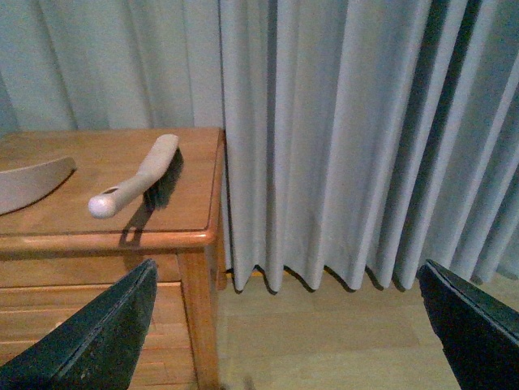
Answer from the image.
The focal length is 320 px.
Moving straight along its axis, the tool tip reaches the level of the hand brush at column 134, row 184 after 9.2 in.
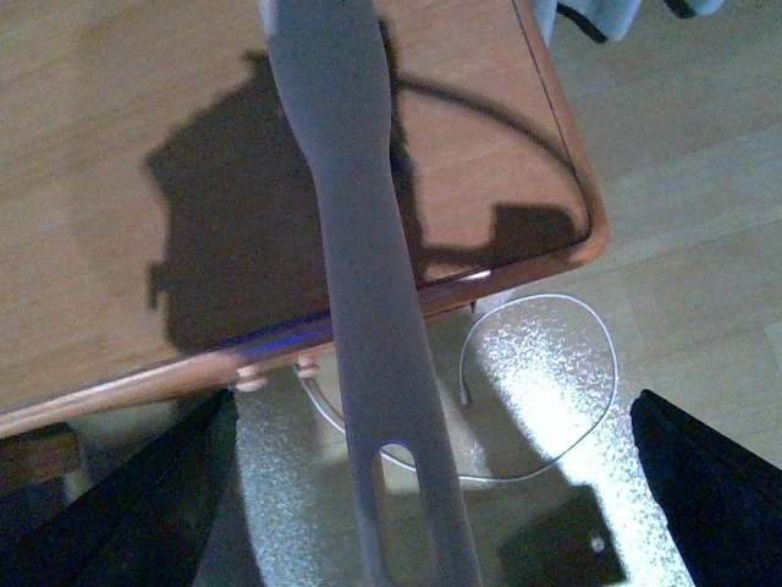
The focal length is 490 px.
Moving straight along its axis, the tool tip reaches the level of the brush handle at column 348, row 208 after 2.6 in.
